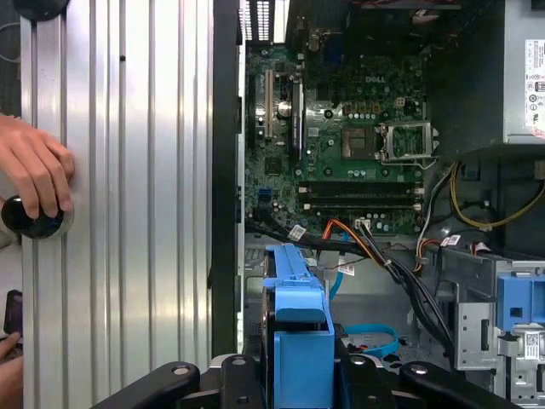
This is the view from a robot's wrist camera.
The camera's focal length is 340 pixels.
<question>So how far is the surface at (x=52, y=27) from the surface at (x=60, y=366), in centimeters?</question>
<answer>Approx. 46.3 cm</answer>
<question>How far away from the viewer does the surface at (x=141, y=304) sit, in centimeters?</question>
<answer>Approx. 45.7 cm</answer>
<question>What's the distance to the surface at (x=60, y=366) from the camera position, in centimeters?</question>
<answer>Approx. 45.5 cm</answer>
<question>Which object, the surface at (x=479, y=382) or the surface at (x=52, y=27), has more distance to the camera?</question>
<answer>The surface at (x=52, y=27)</answer>
<question>Work out how far the surface at (x=88, y=392) is from the camera's viewpoint. (Unit: centimeters)</question>
<answer>Approx. 45.7 cm</answer>
<question>Give me the range from the camera to the surface at (x=38, y=100). (Unit: centimeters)</question>
<answer>Approx. 45.5 cm</answer>
